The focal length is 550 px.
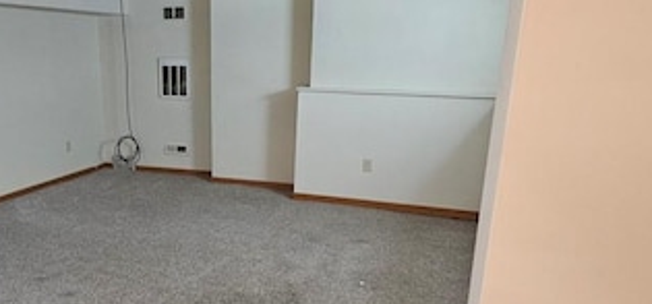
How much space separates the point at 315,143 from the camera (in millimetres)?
5256

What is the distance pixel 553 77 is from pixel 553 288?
0.31 meters

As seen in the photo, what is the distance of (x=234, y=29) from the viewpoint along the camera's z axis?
218 inches

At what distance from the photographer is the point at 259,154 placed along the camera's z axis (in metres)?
5.76

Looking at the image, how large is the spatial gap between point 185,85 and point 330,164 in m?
1.97

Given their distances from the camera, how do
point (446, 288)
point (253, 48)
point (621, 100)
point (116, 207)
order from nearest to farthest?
point (621, 100)
point (446, 288)
point (116, 207)
point (253, 48)

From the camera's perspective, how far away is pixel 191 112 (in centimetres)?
608

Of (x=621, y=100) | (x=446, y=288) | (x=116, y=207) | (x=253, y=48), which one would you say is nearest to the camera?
(x=621, y=100)

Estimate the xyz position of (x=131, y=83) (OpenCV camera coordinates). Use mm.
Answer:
(-2283, -804, 6159)

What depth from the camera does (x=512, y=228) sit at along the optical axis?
2.93 feet

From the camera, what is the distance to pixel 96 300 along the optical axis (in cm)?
286

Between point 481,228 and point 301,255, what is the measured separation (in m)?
2.97

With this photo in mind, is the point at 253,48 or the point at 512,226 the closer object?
the point at 512,226

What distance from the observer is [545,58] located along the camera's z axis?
0.84 m

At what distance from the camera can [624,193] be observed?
0.85m

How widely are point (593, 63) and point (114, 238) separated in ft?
12.2

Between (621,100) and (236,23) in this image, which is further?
(236,23)

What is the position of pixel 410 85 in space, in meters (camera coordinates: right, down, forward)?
(0.68, -0.55, 5.10)

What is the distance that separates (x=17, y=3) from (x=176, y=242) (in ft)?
8.44

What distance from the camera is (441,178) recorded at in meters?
5.06

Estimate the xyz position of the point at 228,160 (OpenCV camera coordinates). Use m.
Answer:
(-1.08, 0.09, 5.85)

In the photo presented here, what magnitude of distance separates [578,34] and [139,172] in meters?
5.86

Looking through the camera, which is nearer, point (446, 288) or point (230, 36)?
point (446, 288)
